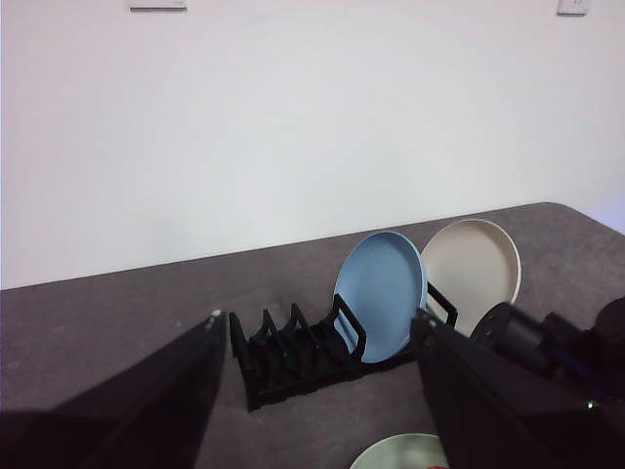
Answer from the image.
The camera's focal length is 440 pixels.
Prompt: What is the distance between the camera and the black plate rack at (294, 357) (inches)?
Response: Somewhere near 25.9 in.

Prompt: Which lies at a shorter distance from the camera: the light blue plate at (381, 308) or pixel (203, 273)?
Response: Should be the light blue plate at (381, 308).

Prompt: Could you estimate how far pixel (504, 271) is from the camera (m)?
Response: About 0.680 m from the camera.

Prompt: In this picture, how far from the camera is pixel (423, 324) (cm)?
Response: It's about 12.2 cm away.

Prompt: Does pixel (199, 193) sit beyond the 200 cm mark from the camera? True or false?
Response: False.

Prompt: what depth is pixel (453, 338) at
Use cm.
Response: About 10.9 cm.

